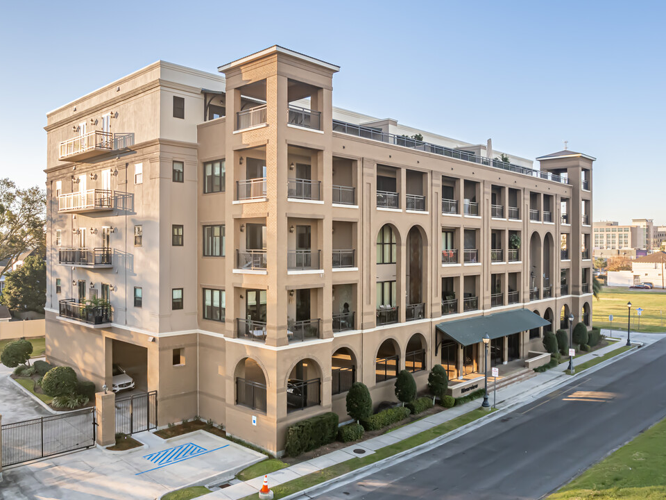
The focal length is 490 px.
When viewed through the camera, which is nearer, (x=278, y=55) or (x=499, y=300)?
(x=278, y=55)

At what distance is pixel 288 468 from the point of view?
68.7ft

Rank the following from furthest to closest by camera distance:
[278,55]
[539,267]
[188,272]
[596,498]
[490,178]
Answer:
[539,267] > [490,178] > [188,272] > [278,55] > [596,498]

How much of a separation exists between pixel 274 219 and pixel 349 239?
6590 mm

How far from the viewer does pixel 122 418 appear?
26.1 meters

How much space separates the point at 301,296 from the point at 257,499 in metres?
10.7

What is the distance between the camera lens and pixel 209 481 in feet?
64.8

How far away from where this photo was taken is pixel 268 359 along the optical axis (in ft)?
74.5

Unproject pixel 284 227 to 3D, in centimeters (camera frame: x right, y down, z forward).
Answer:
(-225, -105, 2293)

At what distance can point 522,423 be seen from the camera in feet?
89.9

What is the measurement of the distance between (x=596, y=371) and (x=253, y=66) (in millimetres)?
34627

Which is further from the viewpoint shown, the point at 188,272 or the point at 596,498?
the point at 188,272

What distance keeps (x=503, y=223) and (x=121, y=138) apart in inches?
1097

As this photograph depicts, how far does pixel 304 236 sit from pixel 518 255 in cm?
2190

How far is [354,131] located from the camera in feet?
92.9

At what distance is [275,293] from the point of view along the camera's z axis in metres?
22.6

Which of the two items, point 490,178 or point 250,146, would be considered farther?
point 490,178

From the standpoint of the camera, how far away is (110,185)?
29.5 meters

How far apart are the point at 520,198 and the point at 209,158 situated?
26.4 meters

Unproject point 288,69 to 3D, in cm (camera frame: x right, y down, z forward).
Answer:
(-207, -845, 2316)

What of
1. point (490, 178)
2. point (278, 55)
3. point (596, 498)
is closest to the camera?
point (596, 498)

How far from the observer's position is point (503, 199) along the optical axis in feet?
129

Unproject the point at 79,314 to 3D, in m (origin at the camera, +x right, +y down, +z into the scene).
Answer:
(-15.77, 3.99, 30.33)
